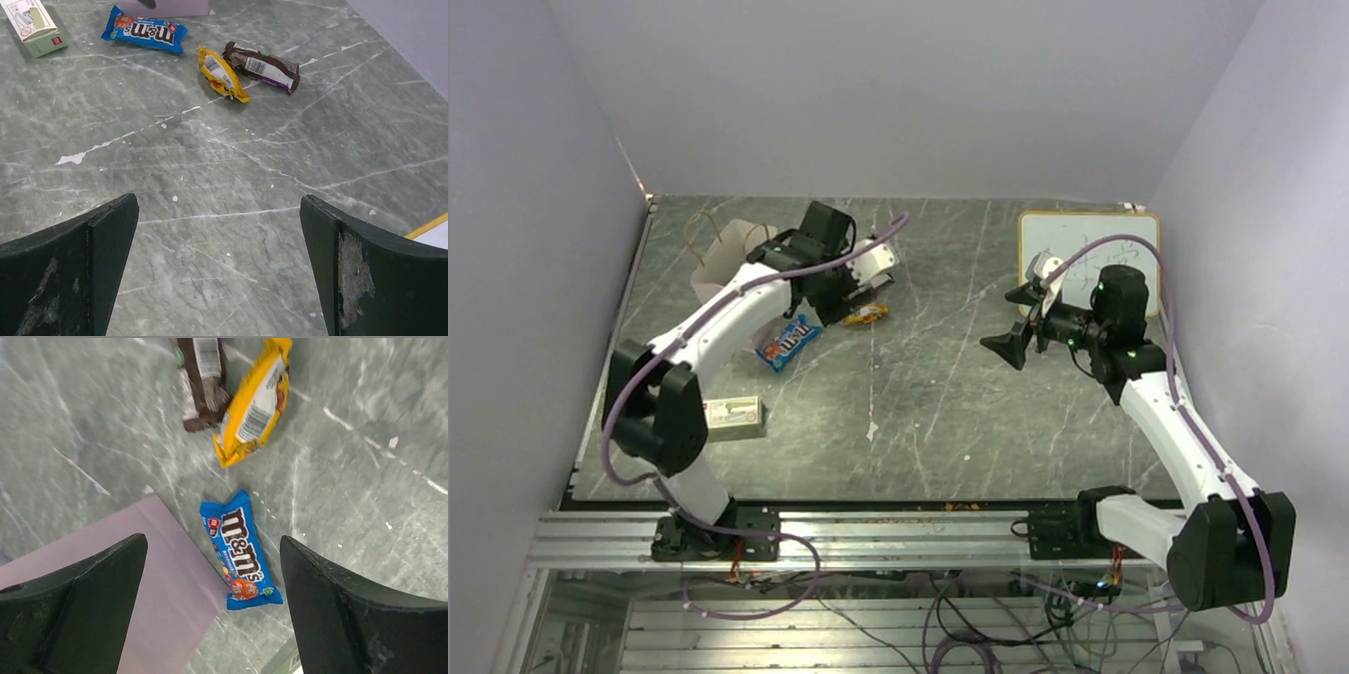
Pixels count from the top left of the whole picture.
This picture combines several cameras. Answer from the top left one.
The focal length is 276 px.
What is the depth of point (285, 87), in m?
0.440
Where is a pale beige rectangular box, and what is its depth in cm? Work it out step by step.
Position in the image: (31, 24)
Edges: (17, 32), (48, 14)
Apparent size = sqrt((48 - 17)^2 + (32 - 14)^2) = 36 px
Physical size ≈ 5.3 cm
Distance from the camera = focal length * physical size / apparent size = 276 * 5.3 / 36 = 40.6 cm
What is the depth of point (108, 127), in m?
0.393
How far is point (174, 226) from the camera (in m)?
0.344
